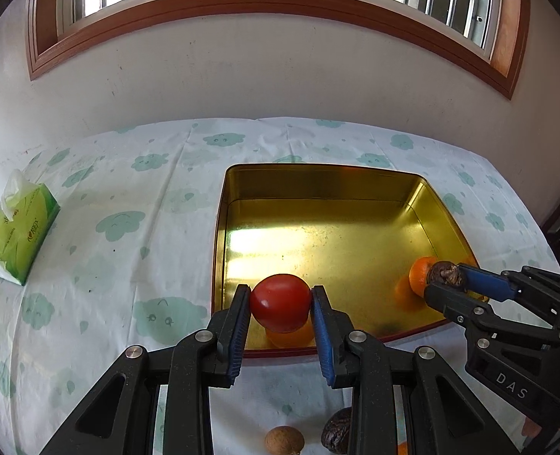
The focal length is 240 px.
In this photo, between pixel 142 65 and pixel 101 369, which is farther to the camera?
pixel 142 65

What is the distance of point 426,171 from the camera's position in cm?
35.4

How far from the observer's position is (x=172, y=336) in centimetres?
15.8

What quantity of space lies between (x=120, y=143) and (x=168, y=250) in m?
0.29

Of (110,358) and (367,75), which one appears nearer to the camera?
(110,358)

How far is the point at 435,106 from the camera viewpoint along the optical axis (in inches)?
19.51

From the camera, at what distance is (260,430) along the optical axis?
11.8cm

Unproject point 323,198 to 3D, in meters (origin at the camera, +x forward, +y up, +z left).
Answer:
(0.273, 0.034, -0.051)

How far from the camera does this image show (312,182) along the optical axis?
255 mm

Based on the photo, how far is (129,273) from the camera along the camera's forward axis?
0.619 ft

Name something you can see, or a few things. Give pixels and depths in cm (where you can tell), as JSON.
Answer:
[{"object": "gold tin tray", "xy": [317, 186], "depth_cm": 25.9}, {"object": "green tissue pack", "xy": [19, 232]}, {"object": "brown round fruit", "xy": [284, 440]}, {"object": "red tomato", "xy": [280, 302], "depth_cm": 10.3}]

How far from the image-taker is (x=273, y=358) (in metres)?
0.16

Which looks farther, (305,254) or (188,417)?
(305,254)

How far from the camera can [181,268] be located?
0.659 feet

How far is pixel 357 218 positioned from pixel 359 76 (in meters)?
0.42

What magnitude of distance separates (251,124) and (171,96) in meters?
0.26

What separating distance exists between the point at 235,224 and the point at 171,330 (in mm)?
123

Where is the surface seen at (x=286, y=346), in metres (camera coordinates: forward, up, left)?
(0.162, -0.090, -0.005)
